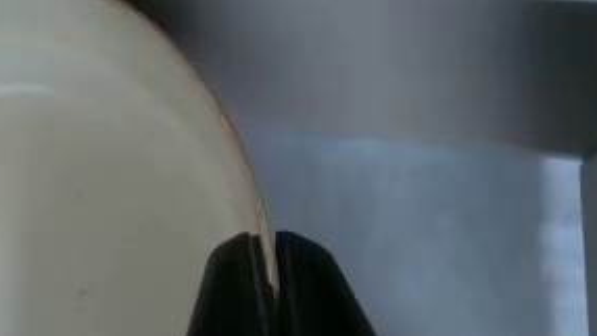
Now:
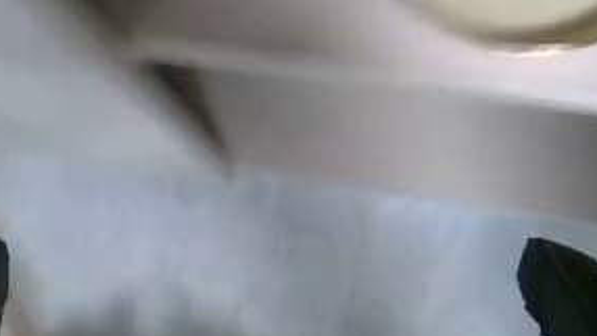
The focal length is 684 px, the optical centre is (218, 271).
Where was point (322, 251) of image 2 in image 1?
[273, 198]
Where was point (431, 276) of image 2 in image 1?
[372, 216]
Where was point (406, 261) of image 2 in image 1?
[349, 204]
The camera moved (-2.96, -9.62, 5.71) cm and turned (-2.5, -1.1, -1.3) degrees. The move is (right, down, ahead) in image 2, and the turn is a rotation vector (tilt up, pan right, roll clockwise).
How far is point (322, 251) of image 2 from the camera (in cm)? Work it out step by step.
Same point in image 1: (273, 198)
Lens distortion: small
With the camera's turn undone = (273, 198) rotated by (2.5, 1.1, 1.3) degrees = (289, 169)
Shift in y = 169 − 251 = -82 px
Pixels from centre = 169 − 271 = -102 px
Depth = (focal length × move down − pixels from centre × move ahead) ÷ shift = (684 × (-9.62) − (-102) × 5.71) ÷ (-82) = (-6580.08 − (-582.42)) ÷ (-82) = -5997.66 ÷ (-82) = 73.1 cm
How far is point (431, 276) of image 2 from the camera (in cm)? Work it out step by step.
Same point in image 1: (372, 216)
Lens distortion: small
With the camera's turn undone = (372, 216) rotated by (2.5, 1.1, 1.3) degrees = (388, 189)
Shift in y = 189 − 276 = -87 px
Pixels from centre = 189 − 271 = -82 px
Depth = (focal length × move down − pixels from centre × move ahead) ÷ shift = (684 × (-9.62) − (-82) × 5.71) ÷ (-87) = (-6580.08 − (-468.22)) ÷ (-87) = -6111.86 ÷ (-87) = 70.3 cm
